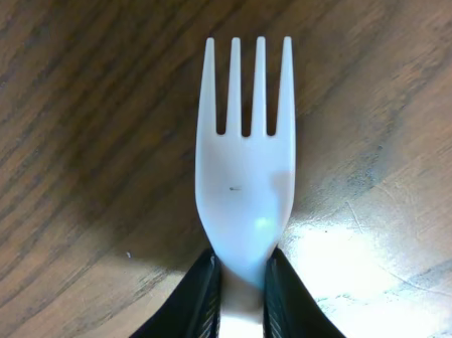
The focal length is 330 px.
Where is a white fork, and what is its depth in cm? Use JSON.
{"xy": [245, 165], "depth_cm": 8.3}
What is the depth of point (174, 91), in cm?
8.1
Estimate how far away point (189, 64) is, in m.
0.079
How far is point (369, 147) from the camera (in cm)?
8.5
